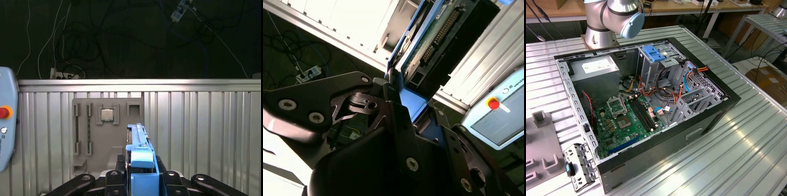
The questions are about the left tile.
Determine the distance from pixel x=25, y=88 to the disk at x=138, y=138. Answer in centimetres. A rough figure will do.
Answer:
45
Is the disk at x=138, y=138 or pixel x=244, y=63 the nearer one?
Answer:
disk at x=138, y=138
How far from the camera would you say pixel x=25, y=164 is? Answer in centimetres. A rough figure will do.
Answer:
48
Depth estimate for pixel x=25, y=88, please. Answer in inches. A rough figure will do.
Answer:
19
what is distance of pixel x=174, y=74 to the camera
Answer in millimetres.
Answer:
1320
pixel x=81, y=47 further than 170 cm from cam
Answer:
no
